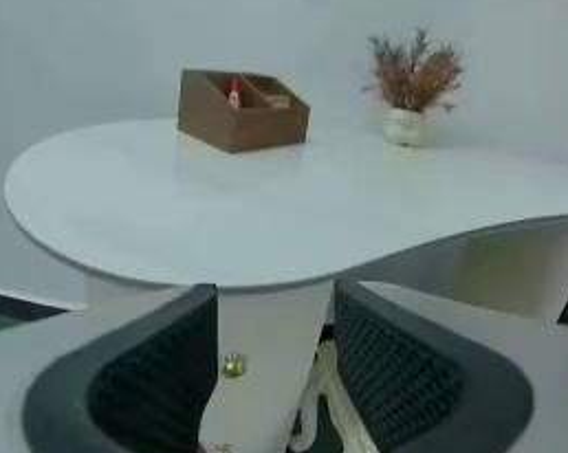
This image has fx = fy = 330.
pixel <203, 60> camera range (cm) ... 72.1
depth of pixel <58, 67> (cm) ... 66.7
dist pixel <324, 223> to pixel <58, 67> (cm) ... 78.4
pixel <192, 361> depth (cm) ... 11.1
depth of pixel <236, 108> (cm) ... 47.5
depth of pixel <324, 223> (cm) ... 36.0
